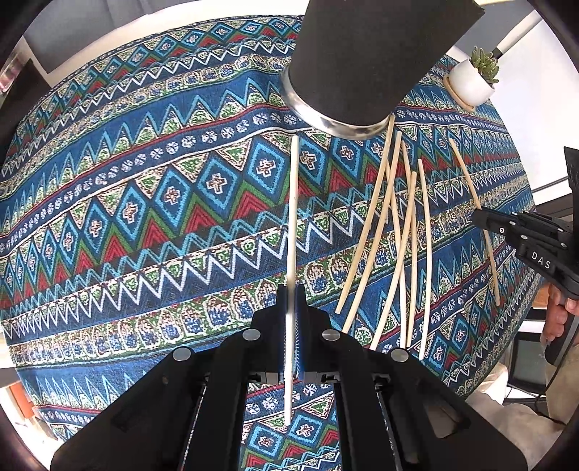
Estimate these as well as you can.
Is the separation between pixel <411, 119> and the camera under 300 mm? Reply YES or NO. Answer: YES
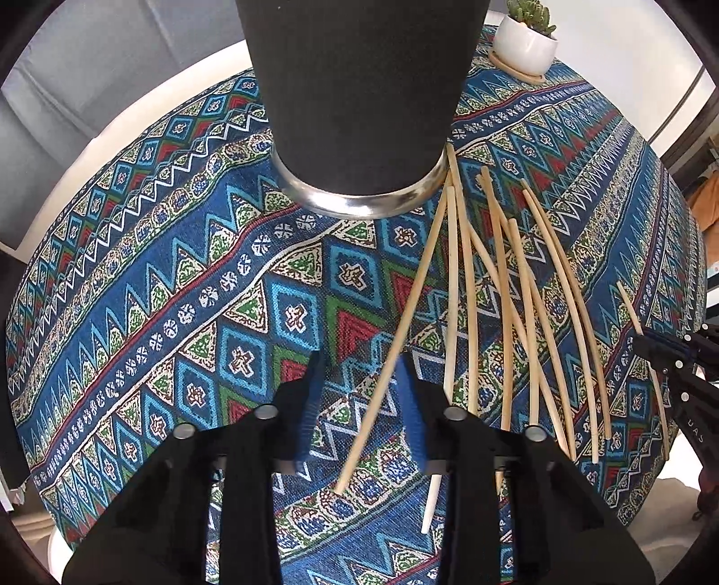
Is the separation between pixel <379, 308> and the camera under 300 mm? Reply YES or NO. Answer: YES
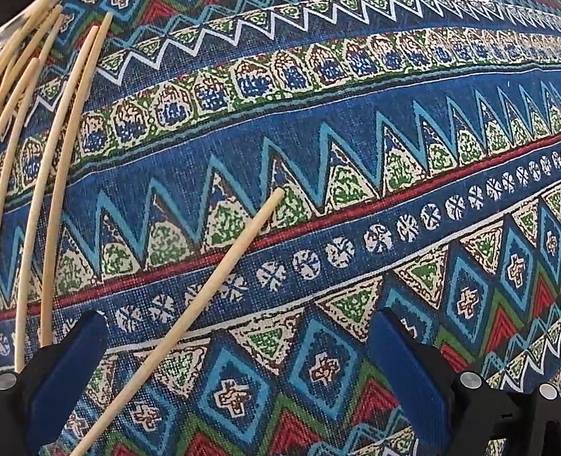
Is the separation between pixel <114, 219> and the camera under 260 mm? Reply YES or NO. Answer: YES
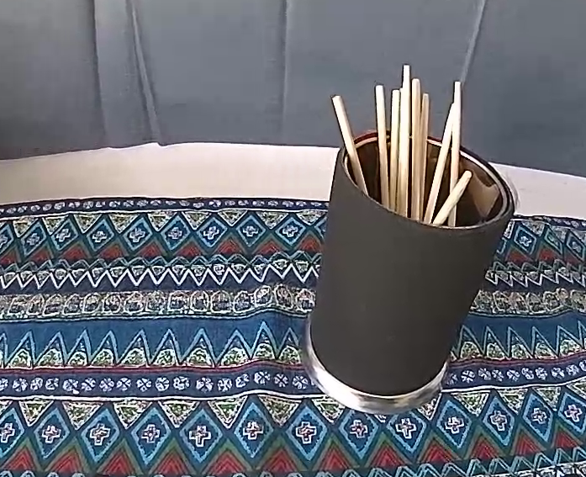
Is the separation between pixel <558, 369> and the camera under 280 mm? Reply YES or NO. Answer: NO
